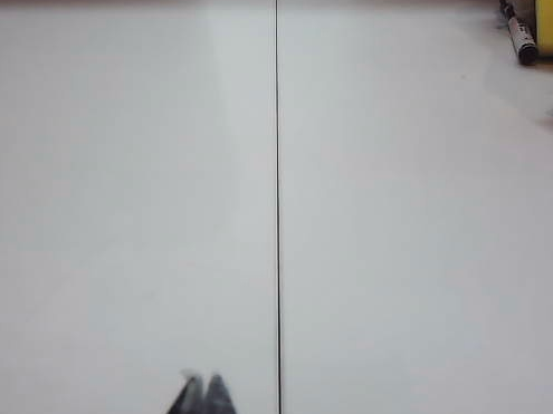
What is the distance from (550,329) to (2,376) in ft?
0.804

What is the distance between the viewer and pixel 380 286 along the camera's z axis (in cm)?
25.9

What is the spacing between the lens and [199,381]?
0.717 feet

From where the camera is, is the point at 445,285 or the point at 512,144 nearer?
the point at 445,285

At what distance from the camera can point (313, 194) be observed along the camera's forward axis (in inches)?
12.33

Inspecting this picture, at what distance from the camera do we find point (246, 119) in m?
0.377

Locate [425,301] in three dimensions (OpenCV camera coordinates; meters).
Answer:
(0.072, 0.046, 0.253)

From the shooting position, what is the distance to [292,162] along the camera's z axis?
1.109 feet

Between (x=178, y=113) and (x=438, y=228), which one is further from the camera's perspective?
(x=178, y=113)

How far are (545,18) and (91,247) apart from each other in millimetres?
417

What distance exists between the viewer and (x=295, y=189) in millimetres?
317

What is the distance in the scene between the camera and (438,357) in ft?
0.753

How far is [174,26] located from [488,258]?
38.6 cm

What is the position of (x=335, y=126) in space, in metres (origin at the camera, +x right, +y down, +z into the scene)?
(0.043, -0.059, 0.371)

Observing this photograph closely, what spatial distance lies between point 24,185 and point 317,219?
7.29 inches

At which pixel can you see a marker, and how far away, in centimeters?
(520, 36), 46.4 centimeters

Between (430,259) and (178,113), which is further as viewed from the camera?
(178,113)

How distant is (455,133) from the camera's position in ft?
1.202
